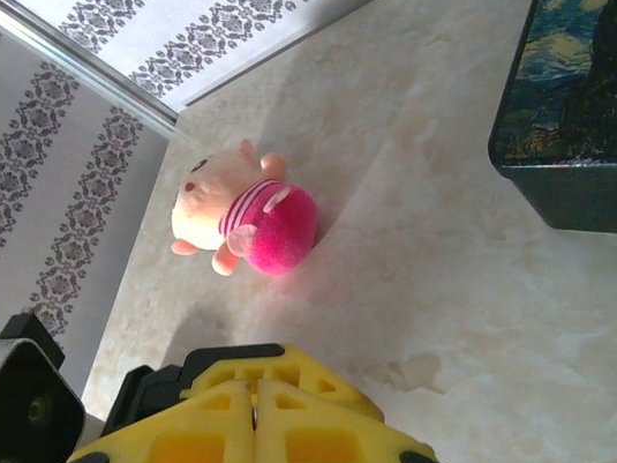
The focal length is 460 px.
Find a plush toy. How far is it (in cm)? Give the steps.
Pixel: (239, 210)
Endpoints: (220, 273), (275, 154)
Apparent size = sqrt((275 - 220)**2 + (273 - 154)**2) = 131 px
Actual size ~ 12.9 cm
Distance from the camera = focal length * actual size / apparent size = 460 * 12.9 / 131 = 45.3 cm
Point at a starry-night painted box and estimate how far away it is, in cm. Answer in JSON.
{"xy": [554, 135], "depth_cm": 22.2}
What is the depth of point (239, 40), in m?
0.68
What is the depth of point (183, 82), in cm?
79.2
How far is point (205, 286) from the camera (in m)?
0.55
